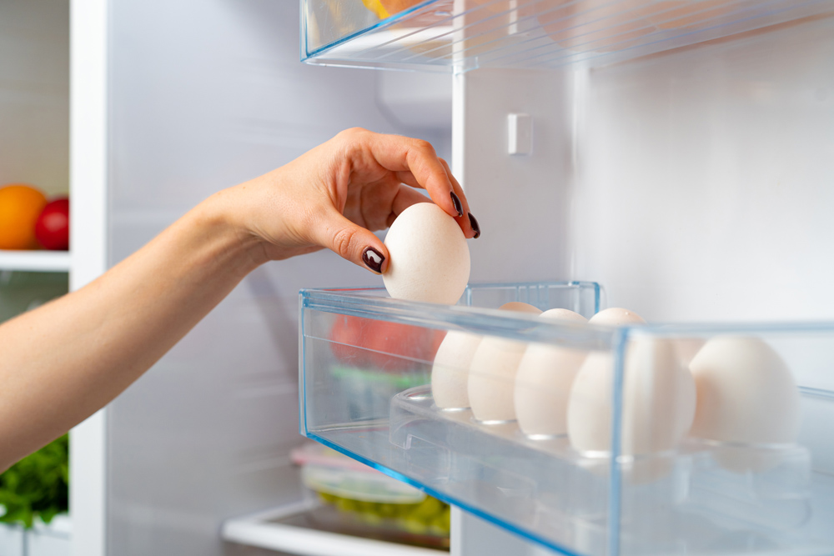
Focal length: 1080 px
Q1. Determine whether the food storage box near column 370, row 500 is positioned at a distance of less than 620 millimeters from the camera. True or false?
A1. False

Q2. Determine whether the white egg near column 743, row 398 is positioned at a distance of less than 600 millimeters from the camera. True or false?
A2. True

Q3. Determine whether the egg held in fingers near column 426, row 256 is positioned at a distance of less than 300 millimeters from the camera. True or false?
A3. False

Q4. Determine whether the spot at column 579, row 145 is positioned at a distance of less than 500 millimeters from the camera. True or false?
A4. False

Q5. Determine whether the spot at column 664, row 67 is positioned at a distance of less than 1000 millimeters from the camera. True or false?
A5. True

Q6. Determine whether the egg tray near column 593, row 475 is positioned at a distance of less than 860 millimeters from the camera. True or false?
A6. True

